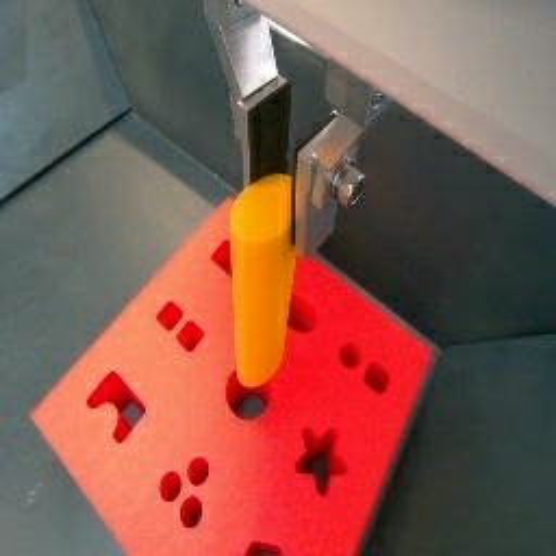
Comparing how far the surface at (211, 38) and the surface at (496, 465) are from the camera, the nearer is the surface at (496, 465).
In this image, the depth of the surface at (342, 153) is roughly 115 mm.
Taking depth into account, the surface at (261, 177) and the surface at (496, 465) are 228 mm apart.
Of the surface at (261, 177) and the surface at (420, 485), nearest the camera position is the surface at (261, 177).
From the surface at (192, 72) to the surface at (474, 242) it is 336 mm.
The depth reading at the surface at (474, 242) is 288 mm.
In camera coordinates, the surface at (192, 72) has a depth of 406 mm.
